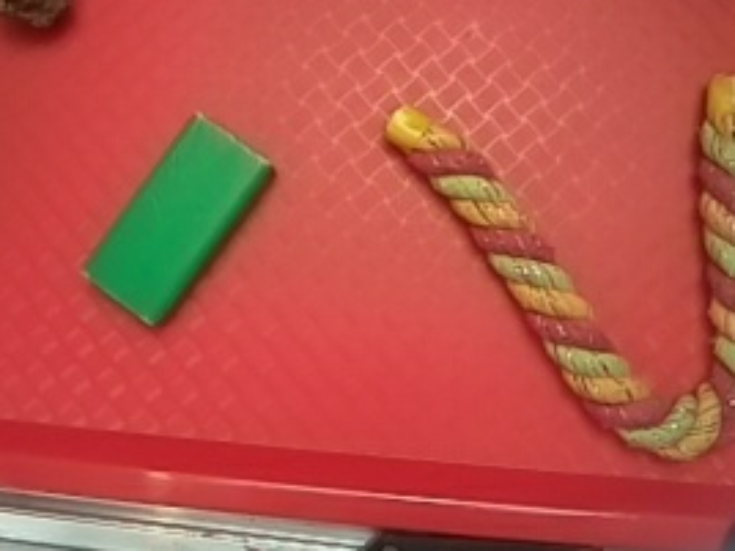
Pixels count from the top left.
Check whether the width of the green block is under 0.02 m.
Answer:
no
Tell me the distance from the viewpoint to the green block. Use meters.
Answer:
0.276 m
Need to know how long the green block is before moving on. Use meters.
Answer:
0.060 m
